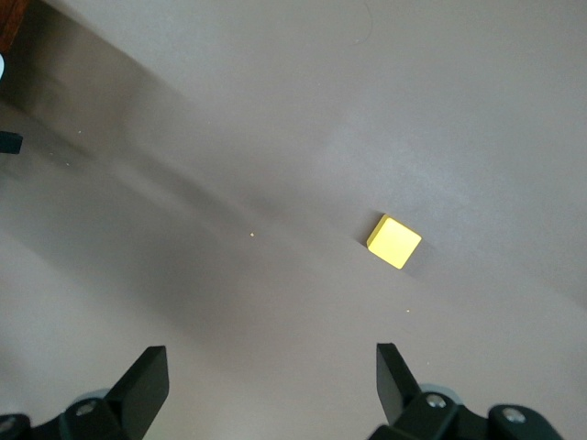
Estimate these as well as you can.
distance from camera to point (532, 383): 47.7 cm
the block at (395, 242) depth estimate: 44.3 cm
point (66, 276) observed depth: 56.7 cm
point (104, 412) camera depth: 10.1 cm
distance camera to point (235, 184): 50.8 cm
